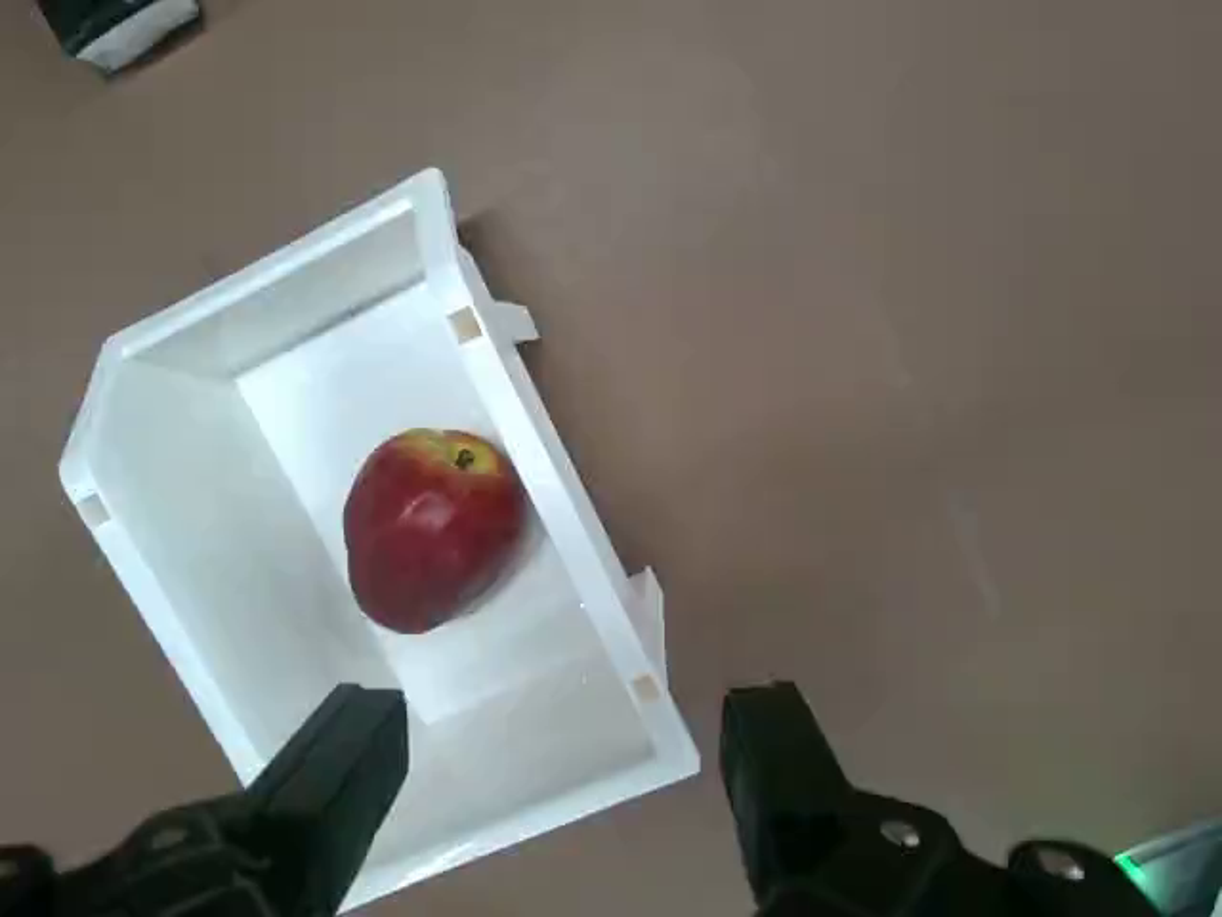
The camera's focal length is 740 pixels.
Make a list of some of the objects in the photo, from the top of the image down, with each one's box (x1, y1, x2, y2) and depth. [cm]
white plastic bin: [61, 170, 699, 906], 31.4 cm
red apple: [344, 430, 527, 634], 28.5 cm

